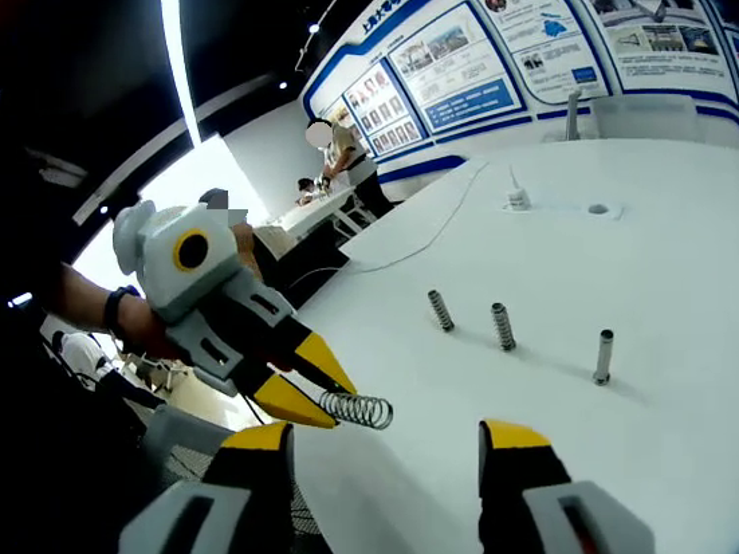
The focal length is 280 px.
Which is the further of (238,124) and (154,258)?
(238,124)

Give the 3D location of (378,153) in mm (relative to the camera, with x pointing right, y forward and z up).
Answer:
(111, 3680, 1725)

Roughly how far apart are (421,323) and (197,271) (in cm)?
29.0

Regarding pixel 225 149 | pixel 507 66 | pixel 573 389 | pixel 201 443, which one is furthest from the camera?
pixel 225 149

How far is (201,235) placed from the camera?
15.4cm

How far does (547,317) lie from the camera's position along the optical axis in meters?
0.264

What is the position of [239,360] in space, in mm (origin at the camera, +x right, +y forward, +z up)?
(-81, 155, -50)

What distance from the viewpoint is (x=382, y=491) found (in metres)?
0.196

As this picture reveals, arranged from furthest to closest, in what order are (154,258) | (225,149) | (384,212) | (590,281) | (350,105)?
1. (225,149)
2. (350,105)
3. (384,212)
4. (590,281)
5. (154,258)

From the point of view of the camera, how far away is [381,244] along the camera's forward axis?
0.717 m

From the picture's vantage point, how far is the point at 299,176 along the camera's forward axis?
468.6 centimetres

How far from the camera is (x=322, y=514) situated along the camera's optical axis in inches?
7.70

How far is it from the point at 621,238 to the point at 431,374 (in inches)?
13.18

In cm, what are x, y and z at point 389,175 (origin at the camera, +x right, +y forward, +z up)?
(27.2, 385.1, 146.1)

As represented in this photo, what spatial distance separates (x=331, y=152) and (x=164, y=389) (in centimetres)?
375.7

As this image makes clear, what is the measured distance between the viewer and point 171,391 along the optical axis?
280.2 centimetres

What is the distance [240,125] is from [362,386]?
5.140m

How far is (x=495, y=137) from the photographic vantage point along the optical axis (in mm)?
2129

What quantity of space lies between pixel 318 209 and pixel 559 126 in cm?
202.0

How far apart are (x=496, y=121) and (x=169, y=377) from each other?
4.815m

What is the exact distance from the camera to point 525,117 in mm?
1754

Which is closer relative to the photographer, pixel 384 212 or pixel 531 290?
pixel 531 290

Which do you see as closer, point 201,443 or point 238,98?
point 201,443
